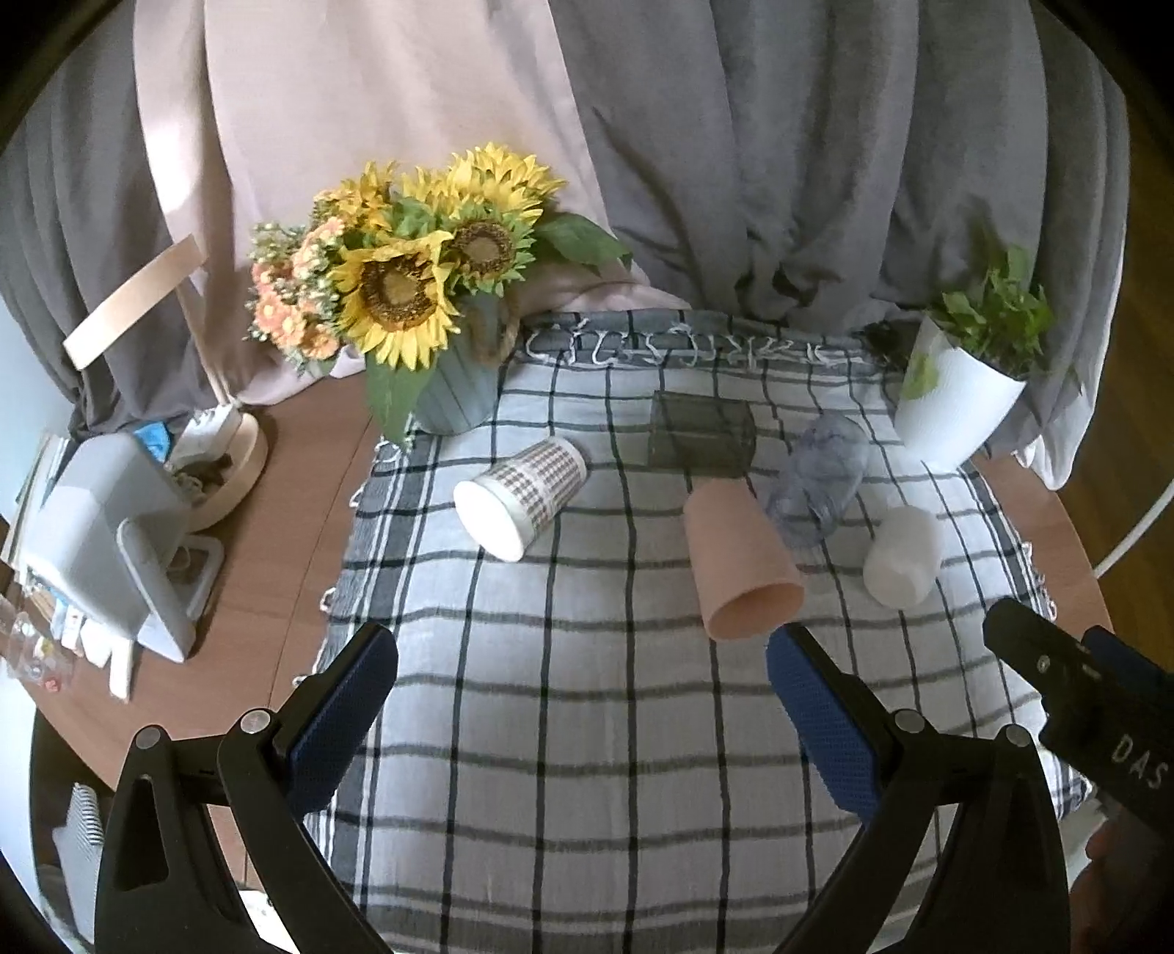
Prompt: If you listed the objects in the order a Hebrew reader scans a line, which comes last, the white cup near (x=902, y=564) or the patterned paper cup near (x=507, y=505)?
Response: the patterned paper cup

Prompt: If you widened the canvas to add room next to the patterned paper cup near (x=507, y=505) on the side away from the white cup near (x=902, y=564), which edge would you extend, left or right?
Response: left

